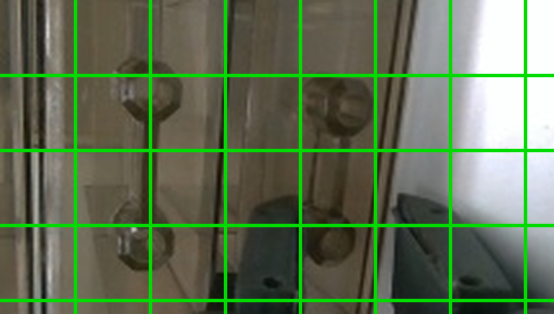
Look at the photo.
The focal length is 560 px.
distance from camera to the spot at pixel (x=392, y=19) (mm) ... 111
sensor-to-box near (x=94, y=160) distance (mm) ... 96
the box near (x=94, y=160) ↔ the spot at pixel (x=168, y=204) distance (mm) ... 15
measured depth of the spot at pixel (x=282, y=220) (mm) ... 89
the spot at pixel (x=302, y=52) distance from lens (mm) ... 105
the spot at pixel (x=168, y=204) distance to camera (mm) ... 102
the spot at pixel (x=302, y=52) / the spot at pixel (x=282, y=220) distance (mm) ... 33
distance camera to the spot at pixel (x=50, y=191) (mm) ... 95
